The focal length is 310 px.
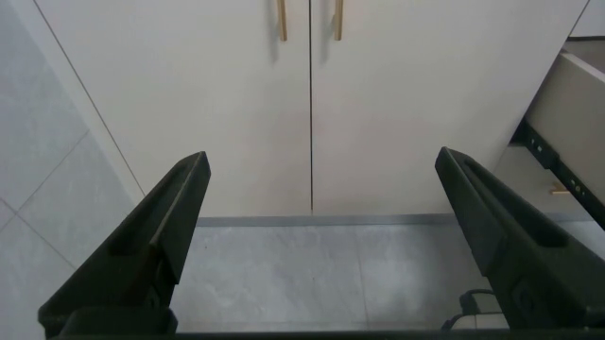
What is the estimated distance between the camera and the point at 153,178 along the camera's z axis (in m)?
0.660

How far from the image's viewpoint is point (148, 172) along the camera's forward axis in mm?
647

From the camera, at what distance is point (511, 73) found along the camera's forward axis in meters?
0.511

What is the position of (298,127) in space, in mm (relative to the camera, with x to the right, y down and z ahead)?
(-7, -86, 577)

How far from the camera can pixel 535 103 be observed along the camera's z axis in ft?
1.881

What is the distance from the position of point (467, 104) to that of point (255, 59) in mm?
386

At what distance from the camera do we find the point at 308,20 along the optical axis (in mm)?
444

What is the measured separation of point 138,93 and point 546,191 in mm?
909

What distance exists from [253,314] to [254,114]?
455 mm

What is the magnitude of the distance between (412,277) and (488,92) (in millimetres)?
460

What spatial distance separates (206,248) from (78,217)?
33.0 centimetres

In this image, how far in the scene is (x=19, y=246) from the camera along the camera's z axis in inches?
16.59

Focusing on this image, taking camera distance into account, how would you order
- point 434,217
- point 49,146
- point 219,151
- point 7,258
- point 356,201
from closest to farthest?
point 7,258 → point 49,146 → point 219,151 → point 356,201 → point 434,217

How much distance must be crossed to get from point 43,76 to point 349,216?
686 millimetres

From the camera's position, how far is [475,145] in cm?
62.1

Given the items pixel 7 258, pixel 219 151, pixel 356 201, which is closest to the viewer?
pixel 7 258

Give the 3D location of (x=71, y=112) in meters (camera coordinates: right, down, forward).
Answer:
(-0.401, -0.105, 0.522)

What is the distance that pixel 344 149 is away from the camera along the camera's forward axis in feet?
2.023

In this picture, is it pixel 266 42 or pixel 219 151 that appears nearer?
pixel 266 42

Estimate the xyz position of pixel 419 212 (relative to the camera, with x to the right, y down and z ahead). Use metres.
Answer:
(0.295, 0.100, 0.764)

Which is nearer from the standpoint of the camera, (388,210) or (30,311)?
(30,311)

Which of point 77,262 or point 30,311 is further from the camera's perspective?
point 77,262

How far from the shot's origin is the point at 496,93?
1.762 feet
